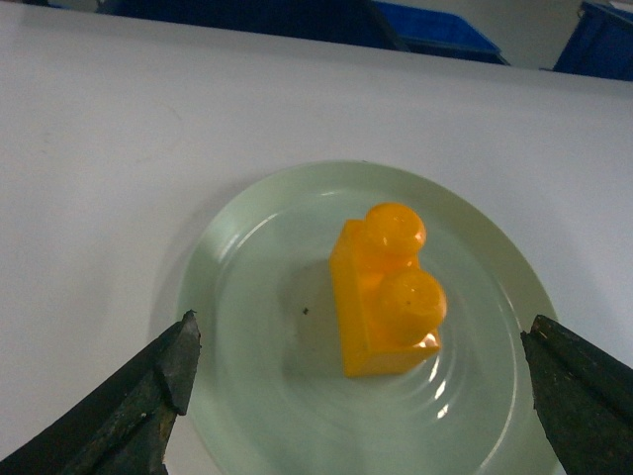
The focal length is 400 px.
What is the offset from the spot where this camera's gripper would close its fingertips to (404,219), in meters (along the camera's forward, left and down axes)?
(0.064, -0.023, -0.034)

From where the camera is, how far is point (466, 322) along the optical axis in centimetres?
20.9

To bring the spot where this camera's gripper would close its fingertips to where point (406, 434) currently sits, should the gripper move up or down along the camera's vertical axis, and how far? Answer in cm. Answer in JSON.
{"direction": "down", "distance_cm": 5.8}

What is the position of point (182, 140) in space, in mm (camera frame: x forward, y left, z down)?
(248, 89, -67)

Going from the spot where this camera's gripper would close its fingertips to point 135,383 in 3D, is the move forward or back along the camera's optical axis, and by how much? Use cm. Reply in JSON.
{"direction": "back", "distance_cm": 2.4}

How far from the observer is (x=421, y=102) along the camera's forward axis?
1.078ft

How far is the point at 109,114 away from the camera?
0.821 ft

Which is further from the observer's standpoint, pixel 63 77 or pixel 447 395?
pixel 63 77

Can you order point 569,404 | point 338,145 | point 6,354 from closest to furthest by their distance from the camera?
point 569,404
point 6,354
point 338,145

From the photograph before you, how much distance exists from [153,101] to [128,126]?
29mm

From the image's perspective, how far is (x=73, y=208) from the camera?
0.21 metres

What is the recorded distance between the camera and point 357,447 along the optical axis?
164 millimetres

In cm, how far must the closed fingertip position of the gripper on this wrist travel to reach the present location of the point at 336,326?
9.2

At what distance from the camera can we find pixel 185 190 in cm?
22.4

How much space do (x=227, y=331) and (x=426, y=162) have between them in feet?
0.60

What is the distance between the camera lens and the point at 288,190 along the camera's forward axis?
0.22 meters

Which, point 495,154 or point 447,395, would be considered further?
point 495,154

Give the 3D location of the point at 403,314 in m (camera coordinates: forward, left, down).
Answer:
(0.146, -0.028, 0.024)

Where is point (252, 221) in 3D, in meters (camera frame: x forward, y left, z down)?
(0.214, 0.039, -0.014)

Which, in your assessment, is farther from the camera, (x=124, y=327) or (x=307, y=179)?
(x=307, y=179)

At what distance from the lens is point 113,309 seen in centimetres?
17.8

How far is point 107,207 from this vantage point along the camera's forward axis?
0.21 metres

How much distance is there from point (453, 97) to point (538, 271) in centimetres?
17.6

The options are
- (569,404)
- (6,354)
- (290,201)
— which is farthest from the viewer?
(290,201)

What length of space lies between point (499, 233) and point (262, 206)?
133 mm

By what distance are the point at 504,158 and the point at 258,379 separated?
0.818 ft

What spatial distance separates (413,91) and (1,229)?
298mm
